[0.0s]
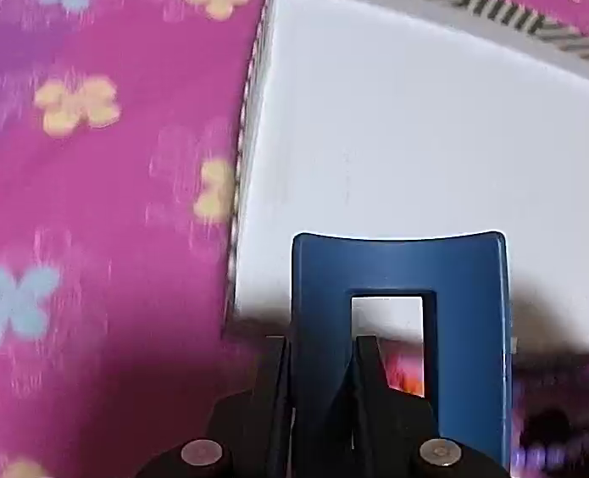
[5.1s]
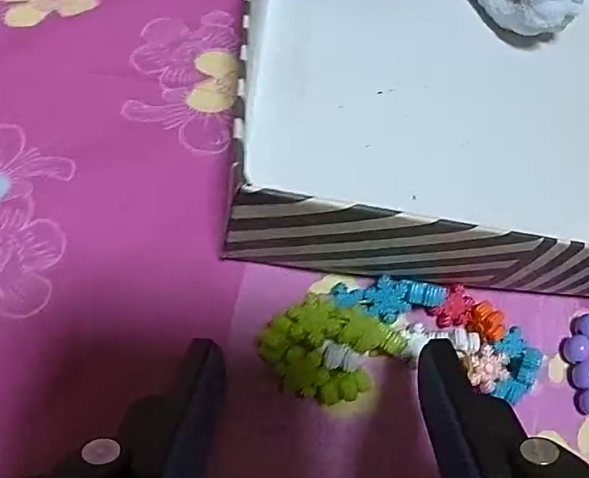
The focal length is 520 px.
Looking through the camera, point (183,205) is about 0.15 m away.
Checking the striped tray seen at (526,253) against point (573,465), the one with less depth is point (573,465).
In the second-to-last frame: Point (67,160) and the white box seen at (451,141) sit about 0.19 m from each other.
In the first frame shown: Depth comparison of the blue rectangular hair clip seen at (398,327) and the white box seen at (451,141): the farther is the white box.
